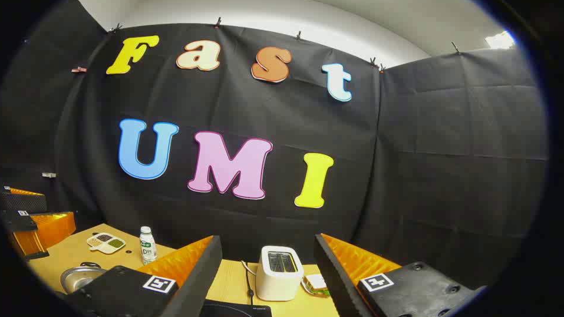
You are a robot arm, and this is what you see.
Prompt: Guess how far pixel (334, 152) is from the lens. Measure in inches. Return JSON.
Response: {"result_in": 40.5}

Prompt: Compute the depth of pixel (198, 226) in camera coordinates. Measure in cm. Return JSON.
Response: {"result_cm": 83.0}

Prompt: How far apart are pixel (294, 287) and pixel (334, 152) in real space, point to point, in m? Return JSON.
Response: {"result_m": 0.789}

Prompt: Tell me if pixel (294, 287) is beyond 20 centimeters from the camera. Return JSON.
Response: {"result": true}

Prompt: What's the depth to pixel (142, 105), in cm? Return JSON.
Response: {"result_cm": 77.5}

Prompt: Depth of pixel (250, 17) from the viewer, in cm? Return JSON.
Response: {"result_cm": 106.6}

